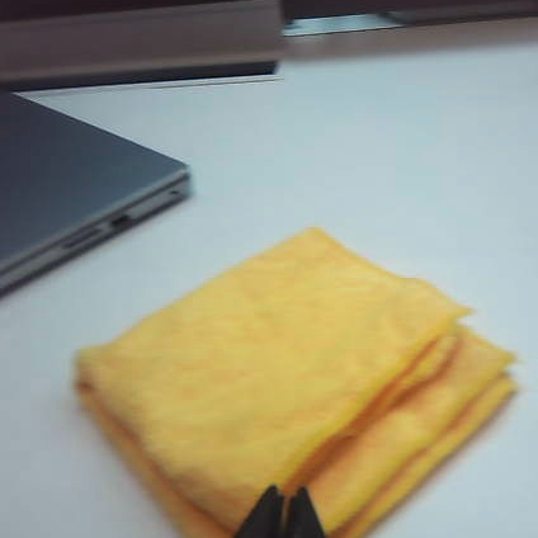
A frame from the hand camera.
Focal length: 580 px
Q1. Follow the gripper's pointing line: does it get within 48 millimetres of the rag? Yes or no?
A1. No

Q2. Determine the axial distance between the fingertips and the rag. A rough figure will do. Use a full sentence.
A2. Looking down the gripper's axis, the fingertips are behind the rag by 124 millimetres.

